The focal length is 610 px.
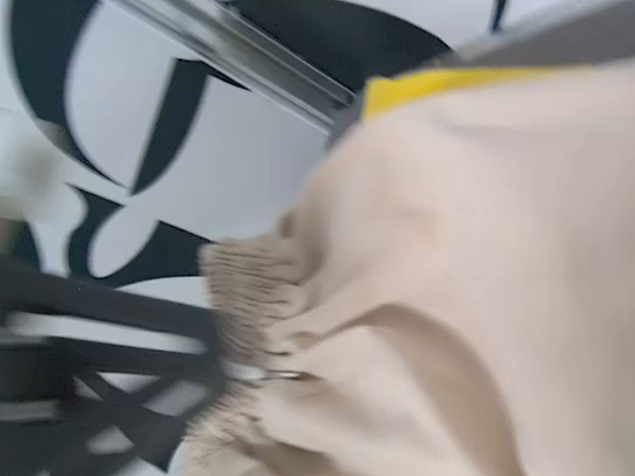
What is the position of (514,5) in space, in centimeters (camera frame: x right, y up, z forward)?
(12.0, 12.9, 37.4)

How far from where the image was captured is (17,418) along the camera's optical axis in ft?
0.641

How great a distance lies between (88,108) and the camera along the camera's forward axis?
1.671 ft

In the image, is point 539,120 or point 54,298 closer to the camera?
point 539,120

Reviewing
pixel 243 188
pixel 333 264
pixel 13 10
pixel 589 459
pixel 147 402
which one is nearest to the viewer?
pixel 589 459

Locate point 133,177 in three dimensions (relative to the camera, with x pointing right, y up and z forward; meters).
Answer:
(-0.134, 0.039, 0.520)

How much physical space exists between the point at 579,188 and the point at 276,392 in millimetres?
137

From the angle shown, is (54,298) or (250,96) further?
(250,96)

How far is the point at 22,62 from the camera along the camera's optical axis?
1.615 feet

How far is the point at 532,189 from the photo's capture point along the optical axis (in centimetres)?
17.4

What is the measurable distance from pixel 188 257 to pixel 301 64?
177 mm

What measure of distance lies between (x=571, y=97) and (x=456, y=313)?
0.226 feet

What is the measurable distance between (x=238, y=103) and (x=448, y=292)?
1.307ft

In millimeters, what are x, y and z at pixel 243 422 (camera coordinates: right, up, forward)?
(-28, -69, 245)

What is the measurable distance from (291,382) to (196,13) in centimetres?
35.5

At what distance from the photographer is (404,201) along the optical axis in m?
0.215

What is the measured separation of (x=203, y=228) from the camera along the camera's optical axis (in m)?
0.539

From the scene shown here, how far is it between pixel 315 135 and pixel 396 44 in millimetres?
140

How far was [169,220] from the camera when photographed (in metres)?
0.530

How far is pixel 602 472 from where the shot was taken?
0.150 meters

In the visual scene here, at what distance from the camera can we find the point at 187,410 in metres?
0.217

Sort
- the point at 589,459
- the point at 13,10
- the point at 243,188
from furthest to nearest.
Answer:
the point at 243,188, the point at 13,10, the point at 589,459

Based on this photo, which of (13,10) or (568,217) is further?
(13,10)
